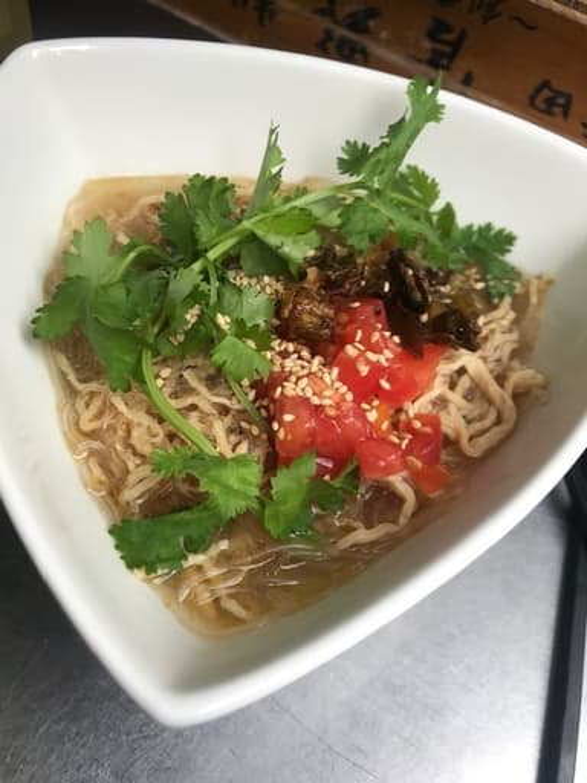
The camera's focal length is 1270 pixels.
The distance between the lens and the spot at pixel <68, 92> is 40.3 cm.
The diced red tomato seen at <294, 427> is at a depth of 35.6 cm.
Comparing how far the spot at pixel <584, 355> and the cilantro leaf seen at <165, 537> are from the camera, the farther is the spot at pixel <584, 355>.
